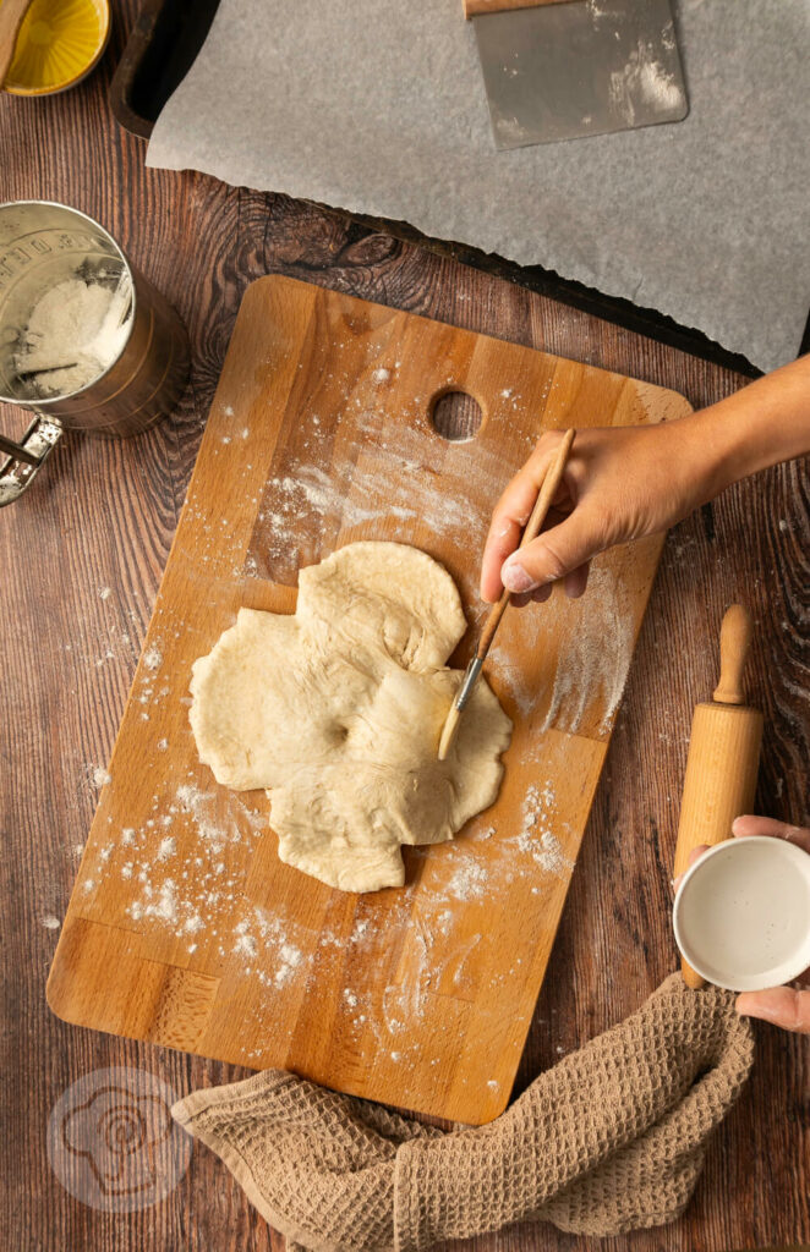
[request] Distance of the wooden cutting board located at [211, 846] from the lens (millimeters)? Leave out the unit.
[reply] 589
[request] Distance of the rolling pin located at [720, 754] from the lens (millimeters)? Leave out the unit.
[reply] 571
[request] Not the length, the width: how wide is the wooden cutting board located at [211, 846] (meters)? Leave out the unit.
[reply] 0.271
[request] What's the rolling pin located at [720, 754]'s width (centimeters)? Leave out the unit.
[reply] 3.8
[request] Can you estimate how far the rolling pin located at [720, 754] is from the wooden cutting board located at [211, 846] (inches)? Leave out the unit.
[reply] 11.5
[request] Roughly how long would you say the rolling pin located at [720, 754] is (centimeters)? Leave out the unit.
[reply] 21.1
